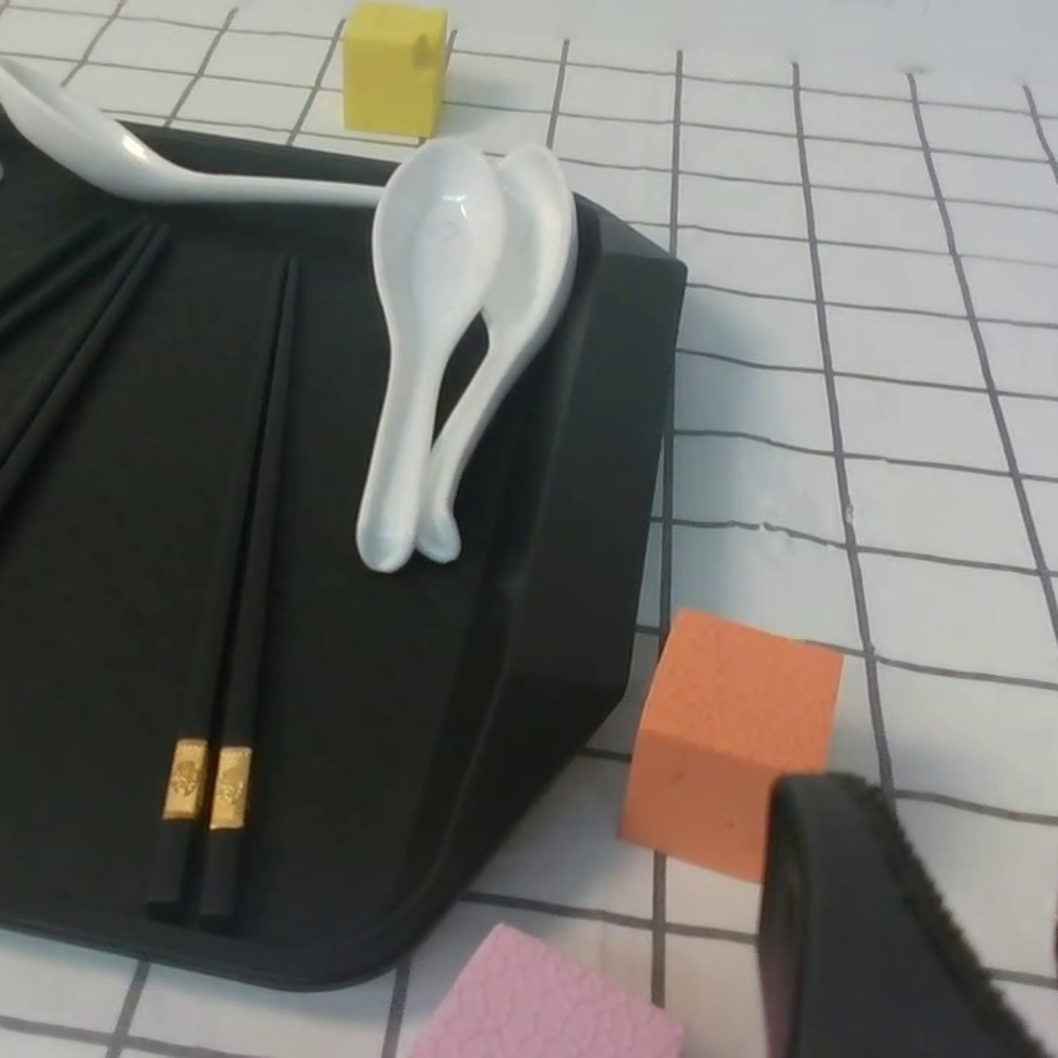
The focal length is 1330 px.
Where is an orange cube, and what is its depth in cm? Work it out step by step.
Pixel: (728, 742)
Opposite edges: (697, 864), (764, 633)
Size in pixels = √((764 − 697)² + (864 − 633)²) = 241 px
Actual size ≈ 5.0 cm
Distance = focal length × actual size / size in pixels = 1330 × 5.0 / 241 = 27.6 cm
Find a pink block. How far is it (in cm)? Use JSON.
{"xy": [545, 1007], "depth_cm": 22.2}
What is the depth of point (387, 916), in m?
0.25
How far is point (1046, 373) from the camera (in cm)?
43.3
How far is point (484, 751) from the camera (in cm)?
27.1
